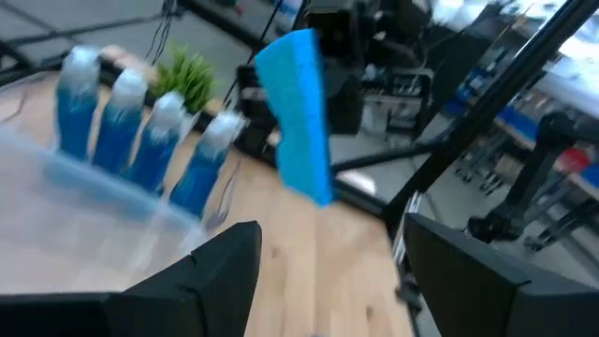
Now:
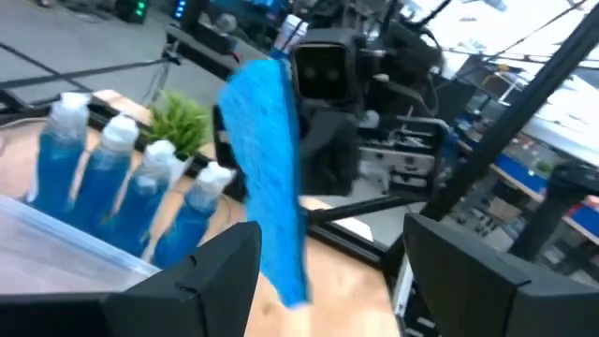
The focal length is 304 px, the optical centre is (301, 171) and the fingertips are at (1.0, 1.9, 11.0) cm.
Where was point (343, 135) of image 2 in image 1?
[349, 87]
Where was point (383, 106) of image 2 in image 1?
[381, 61]
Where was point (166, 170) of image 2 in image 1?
[176, 123]
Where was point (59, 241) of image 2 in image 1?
[85, 186]
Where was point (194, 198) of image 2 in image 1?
[204, 149]
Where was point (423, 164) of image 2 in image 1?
[413, 108]
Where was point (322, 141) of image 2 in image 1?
[333, 93]
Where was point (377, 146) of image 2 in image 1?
[375, 94]
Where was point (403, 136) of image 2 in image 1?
[397, 86]
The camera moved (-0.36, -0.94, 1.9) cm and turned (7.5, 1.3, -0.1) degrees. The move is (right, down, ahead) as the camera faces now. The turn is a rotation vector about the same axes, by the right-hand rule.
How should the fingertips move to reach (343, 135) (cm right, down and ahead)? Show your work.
In image 1: (349, 87)
Lens distortion: small
Corrected for the turn = (349, 87) rotated by (-7.5, -1.3, 0.1) degrees = (341, 129)
Shift in y = 129 - 135 = -6 px, too small to triangulate
Estimated depth ≈ 20.4 cm
Right of the camera = (x - centre x) · depth / focal length = (343 - 301) · 20.4 / 304 = 2.8 cm
Down from the camera = (y - centre y) · depth / focal length = (135 - 171) · 20.4 / 304 = -2.4 cm
From the fingertips = (right, down, depth) - fingertips = (2.8, -2.4, 20.4) - (1.0, 1.9, 11.0) = (1.8, -4.3, 9.4) cm
Between the fingers? no
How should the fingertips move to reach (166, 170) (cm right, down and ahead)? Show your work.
In image 1: (176, 123)
Lens distortion: small
Corrected for the turn = (176, 123) rotated by (-7.5, -1.3, 0.1) degrees = (169, 163)
Shift in y = 163 - 170 = -7 px, too small to triangulate
Estimated depth ≈ 32.4 cm
Right of the camera ≈ -14.6 cm
Down from the camera ≈ -0.1 cm
From the fingertips = (right, down, depth) - fingertips = (-14.6, -0.1, 32.4) - (1.0, 1.9, 11.0) = (-15.6, -2.0, 21.4) cm
Between the fingers? no
